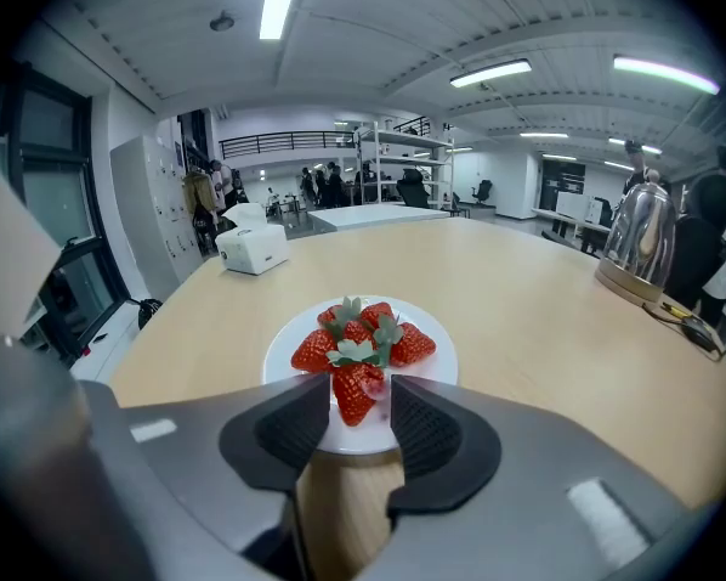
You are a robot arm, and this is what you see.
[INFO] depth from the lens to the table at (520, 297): 19.5 centimeters
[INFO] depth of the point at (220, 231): 282.3 centimeters
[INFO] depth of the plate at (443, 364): 11.9 centimeters
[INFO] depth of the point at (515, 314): 16.9 centimeters
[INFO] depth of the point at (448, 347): 13.0 centimeters
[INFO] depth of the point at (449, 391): 7.1 centimeters
